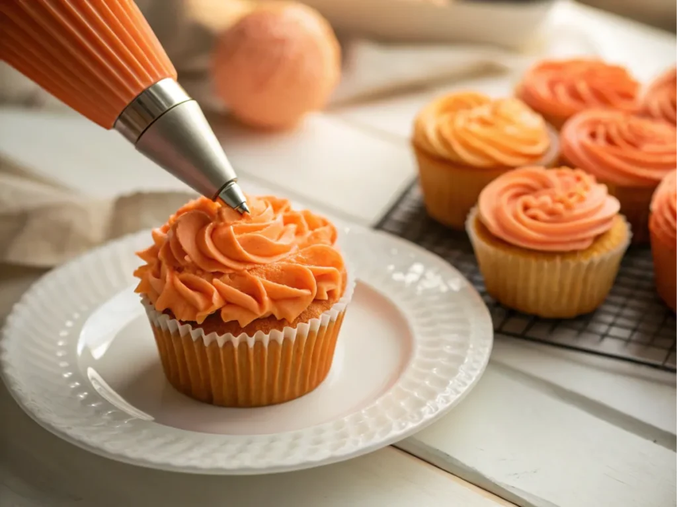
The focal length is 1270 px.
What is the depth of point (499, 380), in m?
0.455
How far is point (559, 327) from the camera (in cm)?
48.3
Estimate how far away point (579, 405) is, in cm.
44.4
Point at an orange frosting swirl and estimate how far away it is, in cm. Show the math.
Location: (242, 261)
Endpoints: (134, 274), (341, 257)
Size in pixels = sqrt((341 - 134)**2 + (274 - 257)**2) = 208 px
True size ~ 6.9 cm
Distance from the camera = focal length * true size / size in pixels = 1270 * 6.9 / 208 = 42.1 cm
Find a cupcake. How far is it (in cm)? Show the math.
Location: (244, 300)
Endpoints: (207, 199), (282, 401)
Size in pixels = sqrt((282 - 207)**2 + (401 - 199)**2) = 215 px
True size ~ 7.2 cm
Distance from the camera = focal length * true size / size in pixels = 1270 * 7.2 / 215 = 42.5 cm
